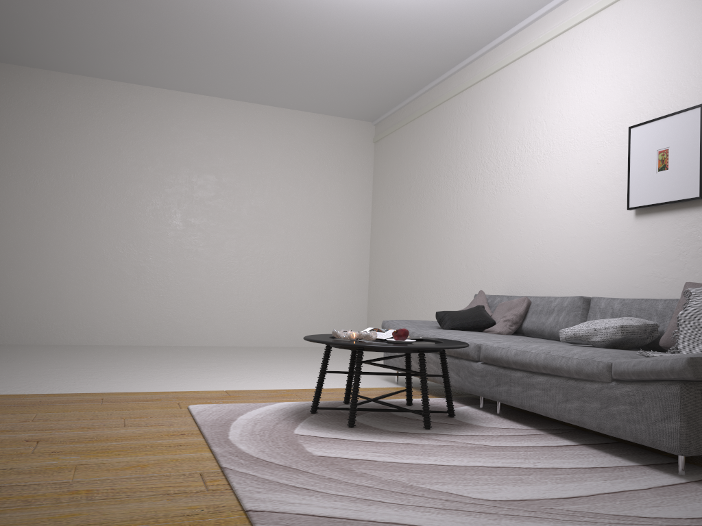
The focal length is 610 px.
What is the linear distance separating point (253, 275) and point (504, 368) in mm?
5073

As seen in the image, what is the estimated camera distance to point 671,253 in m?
3.85

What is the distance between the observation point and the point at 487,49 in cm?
596

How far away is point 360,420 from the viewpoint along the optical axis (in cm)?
329

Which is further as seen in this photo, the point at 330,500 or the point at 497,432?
the point at 497,432

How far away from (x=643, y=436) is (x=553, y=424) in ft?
2.86

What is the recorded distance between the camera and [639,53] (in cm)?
420

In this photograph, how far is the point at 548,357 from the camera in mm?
3127

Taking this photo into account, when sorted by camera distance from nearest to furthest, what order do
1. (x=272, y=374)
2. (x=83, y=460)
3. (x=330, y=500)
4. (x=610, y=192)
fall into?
(x=330, y=500) < (x=83, y=460) < (x=610, y=192) < (x=272, y=374)

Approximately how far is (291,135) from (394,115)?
1.43m

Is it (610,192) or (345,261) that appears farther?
(345,261)

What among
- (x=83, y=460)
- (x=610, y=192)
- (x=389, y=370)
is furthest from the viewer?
(x=389, y=370)

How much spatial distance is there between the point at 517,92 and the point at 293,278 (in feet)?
13.1

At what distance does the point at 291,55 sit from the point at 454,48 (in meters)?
1.71

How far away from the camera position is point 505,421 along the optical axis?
3.42m

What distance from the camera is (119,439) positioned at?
106 inches

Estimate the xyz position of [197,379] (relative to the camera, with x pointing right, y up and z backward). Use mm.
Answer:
(-1384, -903, -4719)

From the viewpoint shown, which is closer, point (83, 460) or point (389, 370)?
point (83, 460)

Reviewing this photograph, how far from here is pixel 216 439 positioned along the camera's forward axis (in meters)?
2.73

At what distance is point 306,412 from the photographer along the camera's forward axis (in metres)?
3.44

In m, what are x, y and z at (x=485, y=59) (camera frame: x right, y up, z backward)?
(1.10, 2.03, -6.05)

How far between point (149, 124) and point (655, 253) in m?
6.09

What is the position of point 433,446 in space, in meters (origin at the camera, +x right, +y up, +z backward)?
(0.27, -0.83, -2.77)
